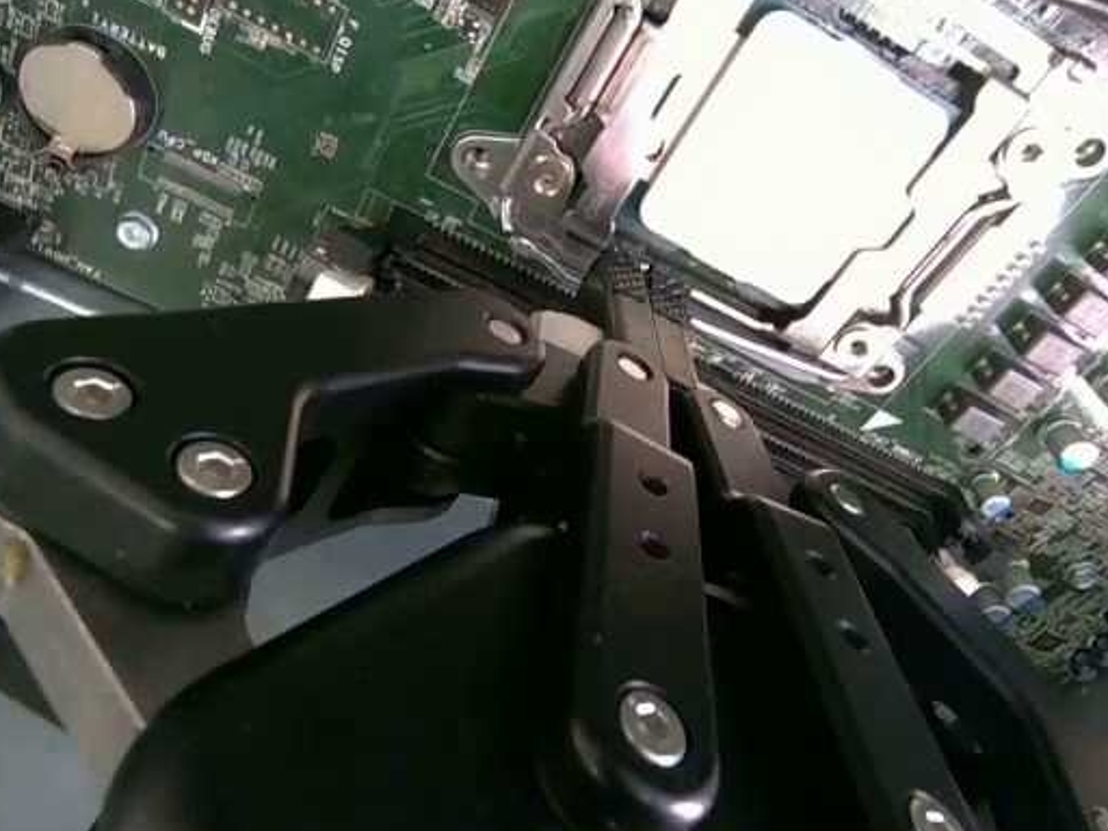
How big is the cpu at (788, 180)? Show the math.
Real size ≈ 4.3 cm
Opposite edges: (729, 273), (869, 57)
Size in the image = √((869 − 729)² + (273 − 57)²) = 257 px
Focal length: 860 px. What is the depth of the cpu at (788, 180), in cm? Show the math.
Distance = focal length × real size ÷ size in the image = 860 × 4.3 ÷ 257 = 14.4 cm
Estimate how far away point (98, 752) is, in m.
0.066
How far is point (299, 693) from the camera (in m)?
0.061
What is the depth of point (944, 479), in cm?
19.5
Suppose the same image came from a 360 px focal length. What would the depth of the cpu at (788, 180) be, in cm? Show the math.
Distance = focal length × real size ÷ size in the image = 360 × 4.3 ÷ 257 = 6.0 cm
